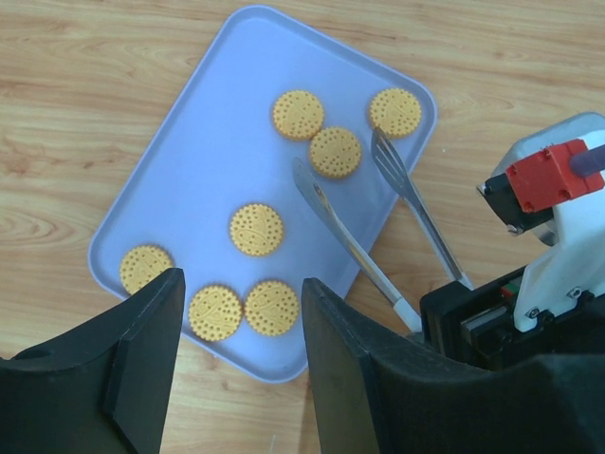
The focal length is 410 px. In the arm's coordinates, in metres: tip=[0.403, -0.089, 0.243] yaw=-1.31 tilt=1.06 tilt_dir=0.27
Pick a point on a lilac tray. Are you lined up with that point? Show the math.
Lilac tray: at (214, 165)
Where the gripper would land if it went straight down: (248, 299)
Offset right in the image ≈ -0.033 m
Offset up in the image ≈ 0.123 m
Image right, in the arm's axes = (cos(yaw), sin(yaw)) = (cos(-1.31), sin(-1.31)) = (0.258, -0.966)
Image up, in the arm's axes = (-sin(yaw), cos(yaw)) = (0.966, 0.258)
Move = offset right × image right + offset up × image up = -0.033 × (0.258, -0.966) + 0.123 × (0.966, 0.258) = (0.110, 0.064) m
New position = tip + move = (0.403, -0.089) + (0.110, 0.064) = (0.513, -0.025) m
Length of the move = √(0.110² + 0.064²) = 0.127 m
Lined up (within 0.02 m)? 0.127 ≥ 0.02, so no
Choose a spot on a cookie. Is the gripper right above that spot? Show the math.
Cookie: at (299, 114)
Where the gripper would land if it went straight down: (248, 299)
Offset right in the image ≈ 0.046 m
Offset up in the image ≈ 0.171 m
Image right, in the arm's axes = (cos(yaw), sin(yaw)) = (cos(-1.31), sin(-1.31)) = (0.258, -0.966)
Image up, in the arm's axes = (-sin(yaw), cos(yaw)) = (0.966, 0.258)
Move = offset right × image right + offset up × image up = 0.046 × (0.258, -0.966) + 0.171 × (0.966, 0.258) = (0.177, 0.000) m
New position = tip + move = (0.403, -0.089) + (0.177, 0.000) = (0.580, -0.089) m
Length of the move = √(0.177² + 0.000²) = 0.177 m
Lined up (within 0.02 m)? 0.177 ≥ 0.02, so no
